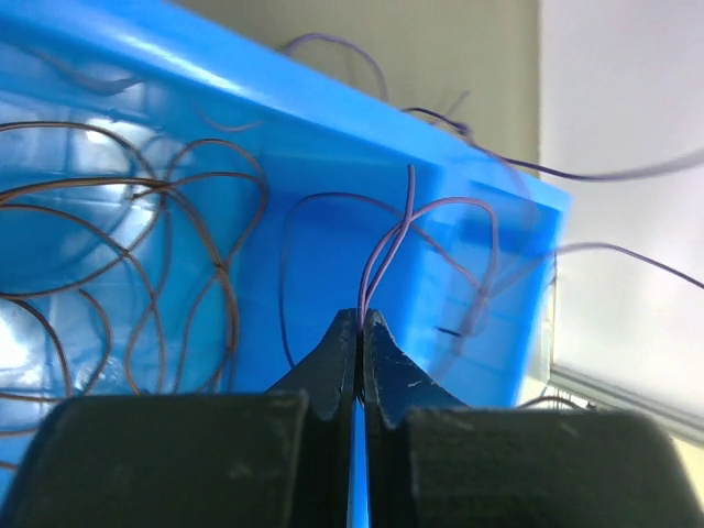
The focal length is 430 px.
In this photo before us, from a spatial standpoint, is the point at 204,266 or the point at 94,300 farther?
the point at 204,266

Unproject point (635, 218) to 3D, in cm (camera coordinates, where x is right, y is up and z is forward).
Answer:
(34.0, 5.7, 52.1)

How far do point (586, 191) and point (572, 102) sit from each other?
11.9 centimetres

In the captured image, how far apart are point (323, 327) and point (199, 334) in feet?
0.241

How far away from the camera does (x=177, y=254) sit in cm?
20.2

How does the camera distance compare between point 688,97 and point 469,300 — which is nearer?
point 469,300

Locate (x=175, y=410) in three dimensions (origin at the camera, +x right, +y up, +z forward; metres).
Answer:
(-0.014, -0.011, 0.033)

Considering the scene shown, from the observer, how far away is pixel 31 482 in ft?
0.099

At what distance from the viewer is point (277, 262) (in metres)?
0.211

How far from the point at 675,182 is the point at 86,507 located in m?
0.586

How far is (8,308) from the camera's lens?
0.159 m

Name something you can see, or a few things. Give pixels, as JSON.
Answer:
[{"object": "blue bin", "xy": [330, 154]}]

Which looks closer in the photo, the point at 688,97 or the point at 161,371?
the point at 161,371

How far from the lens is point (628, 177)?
1.625 feet

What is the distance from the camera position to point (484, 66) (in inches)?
15.02

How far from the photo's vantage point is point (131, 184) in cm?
17.9

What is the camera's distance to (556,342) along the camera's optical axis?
0.728 m

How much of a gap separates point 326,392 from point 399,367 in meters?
0.020
